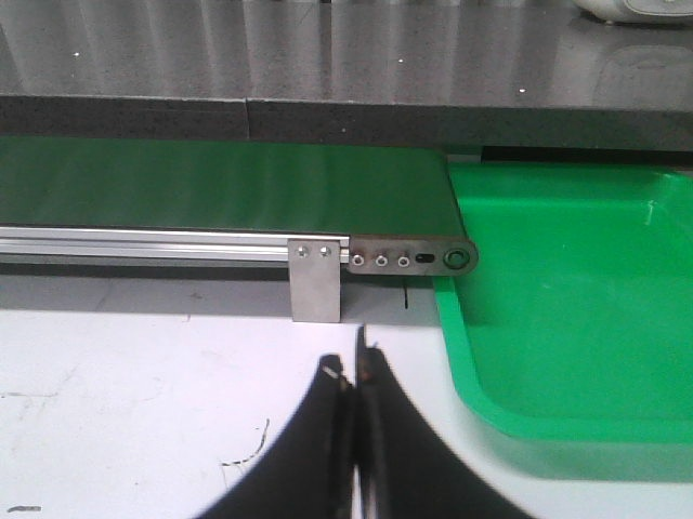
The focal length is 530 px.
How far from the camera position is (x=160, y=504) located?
260 mm

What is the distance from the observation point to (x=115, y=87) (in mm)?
521

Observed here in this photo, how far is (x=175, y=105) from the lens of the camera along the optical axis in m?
0.497

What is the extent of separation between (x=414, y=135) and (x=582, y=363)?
0.842ft

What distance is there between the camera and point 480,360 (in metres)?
0.341

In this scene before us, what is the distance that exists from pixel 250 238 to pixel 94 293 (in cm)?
14.3

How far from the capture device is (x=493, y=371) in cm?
33.3

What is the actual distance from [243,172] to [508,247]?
0.756 ft

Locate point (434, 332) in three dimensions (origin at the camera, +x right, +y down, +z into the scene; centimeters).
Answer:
(6.2, 5.8, 36.3)

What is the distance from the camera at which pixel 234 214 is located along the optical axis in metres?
0.358

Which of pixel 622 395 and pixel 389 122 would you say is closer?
pixel 622 395

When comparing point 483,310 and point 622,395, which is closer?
point 622,395

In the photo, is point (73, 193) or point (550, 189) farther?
point (550, 189)

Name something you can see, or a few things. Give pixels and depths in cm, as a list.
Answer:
- scuffed white tabletop (131,401): 31.2 cm
- flat green conveyor belt (218,184): 39.6 cm
- bright green plastic tray (574,314): 38.0 cm

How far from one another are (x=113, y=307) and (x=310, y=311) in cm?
14.3

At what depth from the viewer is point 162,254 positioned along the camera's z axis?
1.139ft

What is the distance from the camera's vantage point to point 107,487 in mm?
267

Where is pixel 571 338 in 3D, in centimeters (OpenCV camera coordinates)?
(15.2, 6.1, 35.8)
